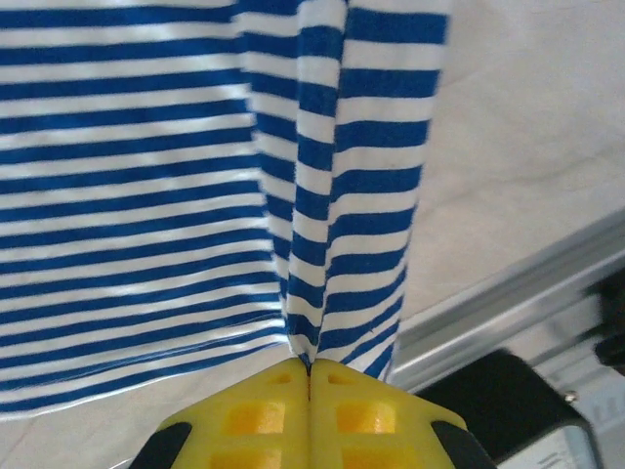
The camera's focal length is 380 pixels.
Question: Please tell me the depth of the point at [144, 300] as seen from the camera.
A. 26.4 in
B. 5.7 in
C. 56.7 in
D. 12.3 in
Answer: B

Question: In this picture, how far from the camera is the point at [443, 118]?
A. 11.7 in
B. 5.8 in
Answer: B

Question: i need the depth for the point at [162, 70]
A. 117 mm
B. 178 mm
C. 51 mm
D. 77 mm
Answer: A

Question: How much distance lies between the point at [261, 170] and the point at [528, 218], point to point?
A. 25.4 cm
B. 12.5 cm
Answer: B

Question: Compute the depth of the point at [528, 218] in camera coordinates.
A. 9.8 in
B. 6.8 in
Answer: B

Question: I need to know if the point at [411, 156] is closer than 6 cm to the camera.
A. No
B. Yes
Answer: A

